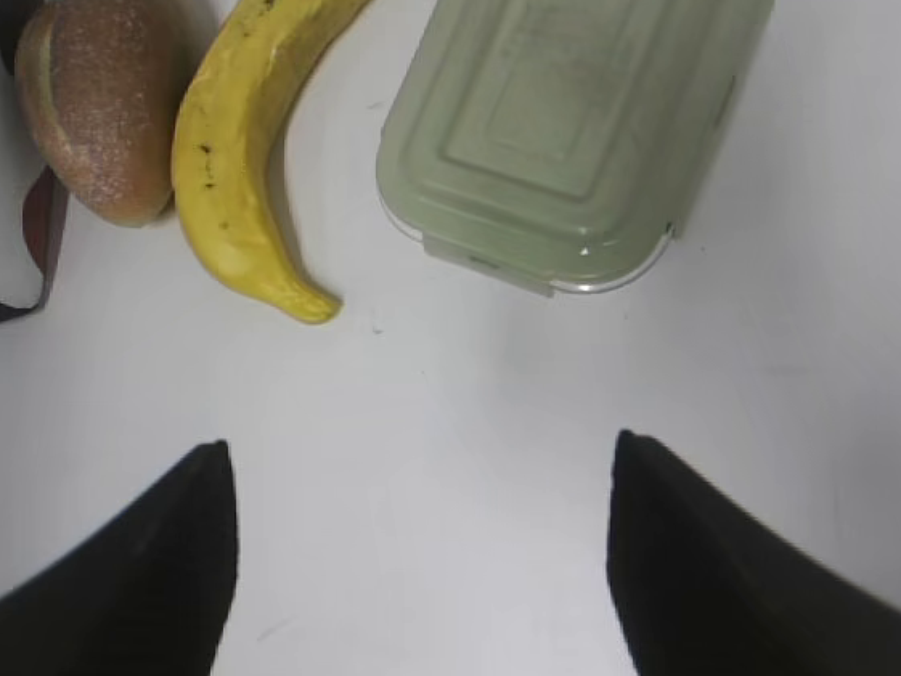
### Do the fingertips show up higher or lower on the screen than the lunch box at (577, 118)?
Lower.

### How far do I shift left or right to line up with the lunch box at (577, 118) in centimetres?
5.3 cm right.

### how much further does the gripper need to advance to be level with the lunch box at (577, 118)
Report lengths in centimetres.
15.7 cm.

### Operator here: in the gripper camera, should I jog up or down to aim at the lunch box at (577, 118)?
Up.

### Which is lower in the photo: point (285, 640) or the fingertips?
Point (285, 640).

